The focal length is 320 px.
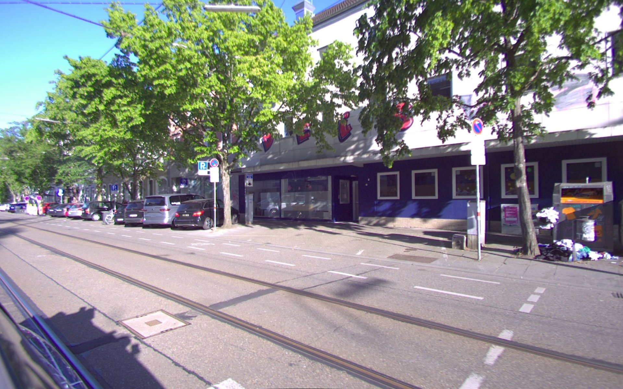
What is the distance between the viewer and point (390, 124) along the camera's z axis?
34.1ft

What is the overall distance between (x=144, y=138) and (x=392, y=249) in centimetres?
1444

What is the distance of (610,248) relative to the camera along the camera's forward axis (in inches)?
311

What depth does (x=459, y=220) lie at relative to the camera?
13.5m

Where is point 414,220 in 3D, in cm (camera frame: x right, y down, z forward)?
(494, 123, 1480)

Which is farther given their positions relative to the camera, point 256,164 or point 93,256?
point 256,164

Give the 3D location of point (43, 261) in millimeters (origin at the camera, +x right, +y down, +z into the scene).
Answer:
(-6865, 1723, 8451)

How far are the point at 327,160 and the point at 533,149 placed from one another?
8429 mm

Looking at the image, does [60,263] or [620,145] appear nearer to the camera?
[60,263]

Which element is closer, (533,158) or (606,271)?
(606,271)

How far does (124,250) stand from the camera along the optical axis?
34.1 feet

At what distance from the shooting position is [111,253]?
9786mm

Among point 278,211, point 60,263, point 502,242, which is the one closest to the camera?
point 60,263

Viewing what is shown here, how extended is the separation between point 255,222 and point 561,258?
652 inches

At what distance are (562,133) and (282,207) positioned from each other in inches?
574

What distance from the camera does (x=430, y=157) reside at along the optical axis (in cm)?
1386

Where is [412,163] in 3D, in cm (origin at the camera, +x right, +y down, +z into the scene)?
(488, -134, 1492)

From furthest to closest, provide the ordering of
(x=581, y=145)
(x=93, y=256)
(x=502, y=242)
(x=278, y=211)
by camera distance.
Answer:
(x=278, y=211), (x=581, y=145), (x=502, y=242), (x=93, y=256)

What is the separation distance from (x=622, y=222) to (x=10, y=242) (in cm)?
2065

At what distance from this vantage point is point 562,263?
7.21 m

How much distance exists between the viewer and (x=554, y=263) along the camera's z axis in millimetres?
7170

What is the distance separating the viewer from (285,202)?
67.1 ft

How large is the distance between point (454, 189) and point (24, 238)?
62.9ft
